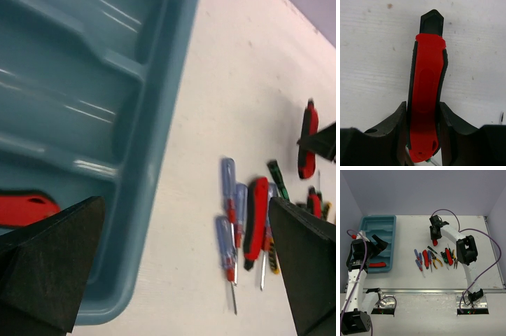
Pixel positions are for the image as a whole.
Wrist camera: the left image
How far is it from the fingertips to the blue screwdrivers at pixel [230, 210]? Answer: It's 29.0 centimetres.
